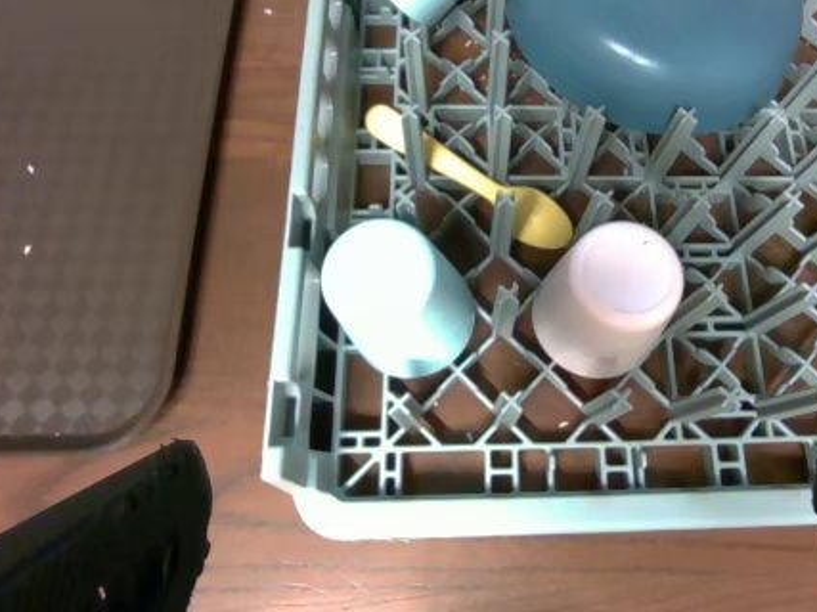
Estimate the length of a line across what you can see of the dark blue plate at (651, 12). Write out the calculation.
Actual size ≈ 17.8 cm
Opposite edges: (511, 29), (800, 29)
Size in pixels = 800 − 511 = 289 px
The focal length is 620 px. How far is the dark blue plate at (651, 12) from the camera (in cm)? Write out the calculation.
Distance from the camera = focal length × actual size ÷ size in pixels = 620 × 17.8 ÷ 289 = 38.2 cm
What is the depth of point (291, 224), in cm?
31.2
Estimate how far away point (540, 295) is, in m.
0.36
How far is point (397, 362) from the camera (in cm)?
33.0
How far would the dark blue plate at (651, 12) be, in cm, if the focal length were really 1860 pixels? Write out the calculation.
Distance from the camera = focal length × actual size ÷ size in pixels = 1860 × 17.8 ÷ 289 = 114.6 cm
